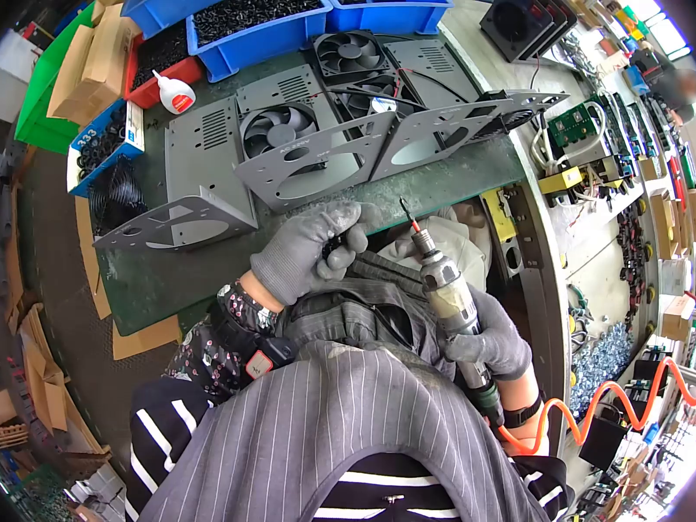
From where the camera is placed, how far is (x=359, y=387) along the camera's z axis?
19.3 centimetres

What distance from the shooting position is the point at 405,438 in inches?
7.00

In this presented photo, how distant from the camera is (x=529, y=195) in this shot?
35.7 centimetres

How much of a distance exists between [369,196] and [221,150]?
0.201 metres

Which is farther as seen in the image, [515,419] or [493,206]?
[493,206]

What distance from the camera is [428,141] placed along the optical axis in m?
0.319

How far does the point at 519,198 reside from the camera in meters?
0.386

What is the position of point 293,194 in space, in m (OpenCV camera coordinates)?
(-0.064, -0.079, 0.305)

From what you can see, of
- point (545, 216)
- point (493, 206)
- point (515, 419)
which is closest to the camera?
point (515, 419)

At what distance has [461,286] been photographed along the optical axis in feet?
0.777

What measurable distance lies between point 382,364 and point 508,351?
0.418ft

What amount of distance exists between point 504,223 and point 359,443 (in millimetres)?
421

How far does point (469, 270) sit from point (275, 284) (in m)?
0.354

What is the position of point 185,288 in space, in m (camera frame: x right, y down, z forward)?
(-0.215, 0.035, 0.307)

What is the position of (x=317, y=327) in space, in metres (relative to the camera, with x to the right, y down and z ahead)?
(-0.041, 0.089, 0.354)

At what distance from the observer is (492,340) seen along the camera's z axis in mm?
216

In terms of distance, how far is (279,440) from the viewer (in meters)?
0.156

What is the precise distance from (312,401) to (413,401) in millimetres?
81

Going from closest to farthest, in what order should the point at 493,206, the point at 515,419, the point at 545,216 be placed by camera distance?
the point at 515,419 → the point at 545,216 → the point at 493,206

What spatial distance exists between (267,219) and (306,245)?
0.327ft

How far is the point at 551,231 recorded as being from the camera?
350 millimetres
